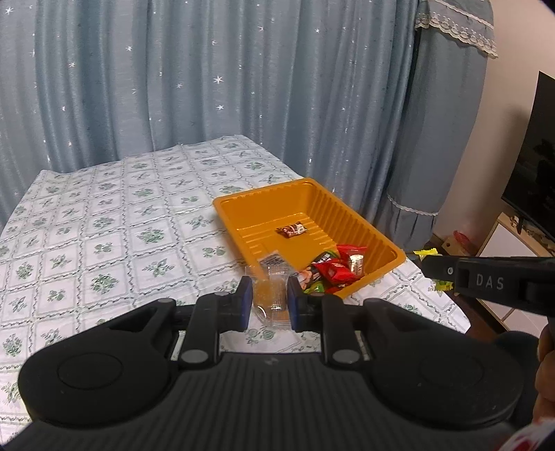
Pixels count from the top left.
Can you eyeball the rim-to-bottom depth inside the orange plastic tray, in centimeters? 6.5
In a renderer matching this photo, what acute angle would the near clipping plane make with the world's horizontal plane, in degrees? 52
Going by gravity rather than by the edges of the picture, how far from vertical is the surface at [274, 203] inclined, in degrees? 17
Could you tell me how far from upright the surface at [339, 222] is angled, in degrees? 15
